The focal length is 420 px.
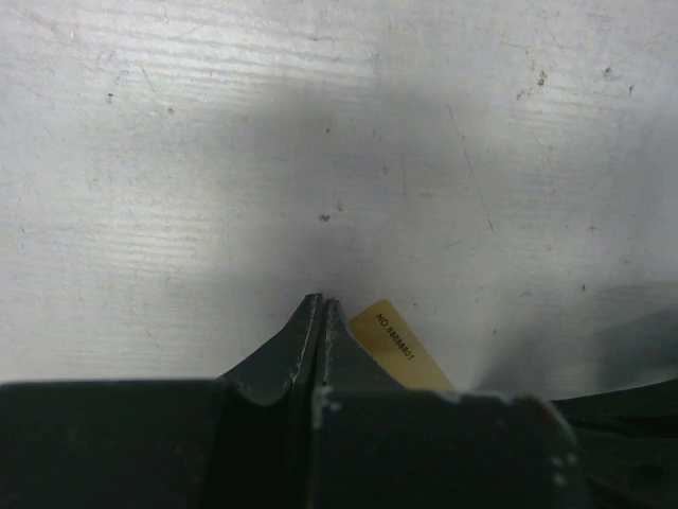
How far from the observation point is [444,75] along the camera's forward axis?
132 millimetres

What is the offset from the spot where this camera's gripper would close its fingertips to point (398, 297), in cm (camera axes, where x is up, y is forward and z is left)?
(0.3, 0.6, -2.8)

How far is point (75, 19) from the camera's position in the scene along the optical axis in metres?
0.114

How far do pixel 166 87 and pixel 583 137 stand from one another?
0.457 feet

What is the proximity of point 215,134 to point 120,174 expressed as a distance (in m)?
0.032

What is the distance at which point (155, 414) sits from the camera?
0.032 m

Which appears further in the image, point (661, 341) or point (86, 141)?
point (661, 341)

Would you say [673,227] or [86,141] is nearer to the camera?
[86,141]

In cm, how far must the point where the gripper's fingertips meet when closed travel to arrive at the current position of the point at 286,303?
1.3

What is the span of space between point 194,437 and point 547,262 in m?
0.158

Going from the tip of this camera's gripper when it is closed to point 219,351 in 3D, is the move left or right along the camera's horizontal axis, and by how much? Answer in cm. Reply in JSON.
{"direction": "left", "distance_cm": 3.8}

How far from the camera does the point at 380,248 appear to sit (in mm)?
148

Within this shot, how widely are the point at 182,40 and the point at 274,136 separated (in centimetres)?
3.7

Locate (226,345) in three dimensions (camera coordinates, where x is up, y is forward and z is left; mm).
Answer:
(-31, 152, 40)

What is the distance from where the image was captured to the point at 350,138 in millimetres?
135

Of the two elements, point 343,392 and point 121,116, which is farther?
point 121,116

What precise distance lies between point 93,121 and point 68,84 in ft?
0.038

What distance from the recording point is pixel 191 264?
0.462 ft

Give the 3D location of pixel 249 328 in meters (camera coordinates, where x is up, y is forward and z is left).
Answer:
(-0.025, 0.151, 0.032)

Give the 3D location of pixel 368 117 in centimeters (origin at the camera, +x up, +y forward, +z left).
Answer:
(4.5, 13.3, -1.0)

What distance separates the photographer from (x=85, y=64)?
118 millimetres

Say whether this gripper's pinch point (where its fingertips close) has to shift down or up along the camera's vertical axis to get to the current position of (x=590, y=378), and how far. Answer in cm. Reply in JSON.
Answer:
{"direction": "down", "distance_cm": 3.5}

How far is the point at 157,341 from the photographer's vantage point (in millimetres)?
148

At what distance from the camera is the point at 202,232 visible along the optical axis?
0.138 m

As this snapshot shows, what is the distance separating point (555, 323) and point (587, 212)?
46 millimetres

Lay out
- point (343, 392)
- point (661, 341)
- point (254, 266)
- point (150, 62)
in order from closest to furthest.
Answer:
point (343, 392) → point (150, 62) → point (254, 266) → point (661, 341)

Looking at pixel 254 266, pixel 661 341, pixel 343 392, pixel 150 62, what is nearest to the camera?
pixel 343 392
